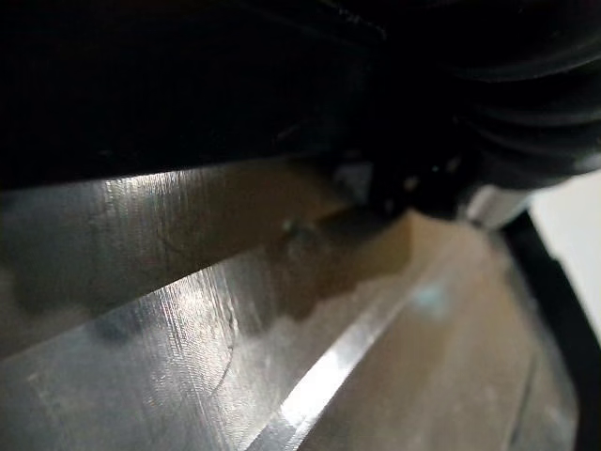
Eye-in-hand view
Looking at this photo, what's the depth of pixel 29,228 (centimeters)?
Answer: 4.0 cm
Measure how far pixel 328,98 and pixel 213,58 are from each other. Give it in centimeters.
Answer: 3.6 cm
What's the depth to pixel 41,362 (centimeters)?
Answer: 3.8 cm
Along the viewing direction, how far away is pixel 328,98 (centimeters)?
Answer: 8.7 cm
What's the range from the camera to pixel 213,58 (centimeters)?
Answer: 6.2 cm
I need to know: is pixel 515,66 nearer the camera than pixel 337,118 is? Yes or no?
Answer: yes
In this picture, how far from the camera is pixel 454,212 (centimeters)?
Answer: 10.3 cm
